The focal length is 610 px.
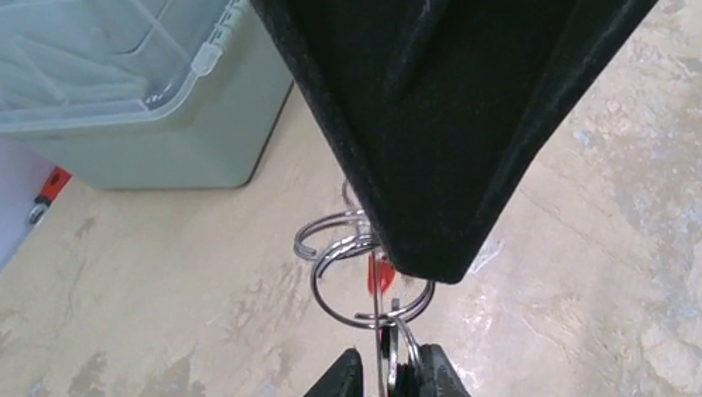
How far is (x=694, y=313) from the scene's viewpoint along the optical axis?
1.036 ft

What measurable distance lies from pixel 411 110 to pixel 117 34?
15.09 inches

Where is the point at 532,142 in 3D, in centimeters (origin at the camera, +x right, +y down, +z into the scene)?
(2.6, -0.8, 8.6)

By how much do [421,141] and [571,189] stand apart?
341mm

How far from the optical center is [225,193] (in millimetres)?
542

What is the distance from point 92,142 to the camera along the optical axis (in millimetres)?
515

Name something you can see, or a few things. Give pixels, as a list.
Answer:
- red tag (380, 273)

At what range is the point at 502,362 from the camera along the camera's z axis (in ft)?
1.140

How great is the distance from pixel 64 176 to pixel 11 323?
172 millimetres

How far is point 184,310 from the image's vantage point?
481 millimetres

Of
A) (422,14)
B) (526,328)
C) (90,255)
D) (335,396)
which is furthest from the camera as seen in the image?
(90,255)

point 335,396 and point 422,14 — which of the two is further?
point 335,396

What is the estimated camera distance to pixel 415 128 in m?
0.087

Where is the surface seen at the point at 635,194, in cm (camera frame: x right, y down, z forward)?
(18.5, -0.3, 37.5)

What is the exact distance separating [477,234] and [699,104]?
37.8 centimetres

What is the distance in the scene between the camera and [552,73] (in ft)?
0.266

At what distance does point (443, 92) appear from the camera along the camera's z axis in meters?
0.084

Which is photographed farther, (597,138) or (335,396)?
(597,138)
